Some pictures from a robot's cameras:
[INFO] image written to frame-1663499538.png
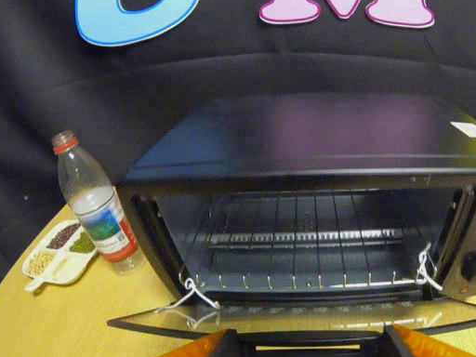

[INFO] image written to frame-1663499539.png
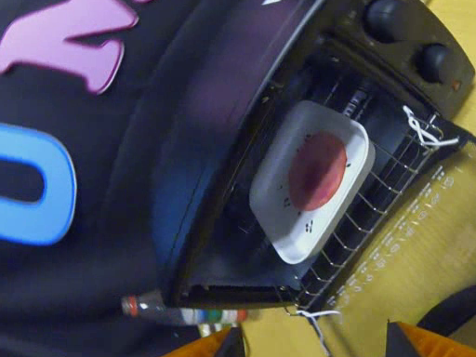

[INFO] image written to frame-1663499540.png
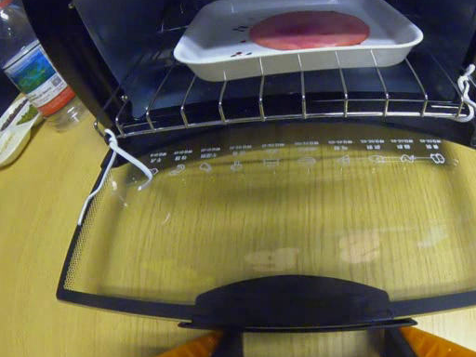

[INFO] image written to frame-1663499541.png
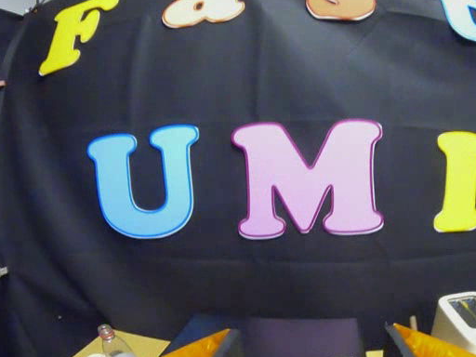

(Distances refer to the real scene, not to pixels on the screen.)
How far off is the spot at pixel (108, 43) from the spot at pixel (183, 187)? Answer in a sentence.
The distance separating the spot at pixel (183, 187) and the spot at pixel (108, 43) is roughly 62.3 cm.
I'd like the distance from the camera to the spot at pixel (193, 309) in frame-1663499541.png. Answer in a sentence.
The spot at pixel (193, 309) in frame-1663499541.png lies at roughly 81.0 cm from the camera.
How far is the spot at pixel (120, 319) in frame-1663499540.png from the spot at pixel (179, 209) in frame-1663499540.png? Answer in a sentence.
distance from the spot at pixel (120, 319) in frame-1663499540.png to the spot at pixel (179, 209) in frame-1663499540.png is roughly 9.7 cm
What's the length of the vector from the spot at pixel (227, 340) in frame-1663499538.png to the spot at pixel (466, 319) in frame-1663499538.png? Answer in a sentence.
Taking depth into account, the spot at pixel (227, 340) in frame-1663499538.png and the spot at pixel (466, 319) in frame-1663499538.png are 25.8 cm apart.
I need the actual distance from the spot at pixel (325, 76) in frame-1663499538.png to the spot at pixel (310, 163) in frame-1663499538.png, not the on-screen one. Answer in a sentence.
The estimated distance from the spot at pixel (310, 163) in frame-1663499538.png to the spot at pixel (325, 76) in frame-1663499538.png is 44.7 cm.
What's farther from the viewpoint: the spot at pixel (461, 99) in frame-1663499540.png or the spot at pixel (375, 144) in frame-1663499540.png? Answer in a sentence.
Comparing the spot at pixel (461, 99) in frame-1663499540.png with the spot at pixel (375, 144) in frame-1663499540.png, the object at greater depth is the spot at pixel (375, 144) in frame-1663499540.png.
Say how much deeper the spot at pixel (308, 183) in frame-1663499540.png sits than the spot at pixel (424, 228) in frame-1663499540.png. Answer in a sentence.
Along the optical axis, the spot at pixel (308, 183) in frame-1663499540.png is offset behind the spot at pixel (424, 228) in frame-1663499540.png by 3.9 cm.
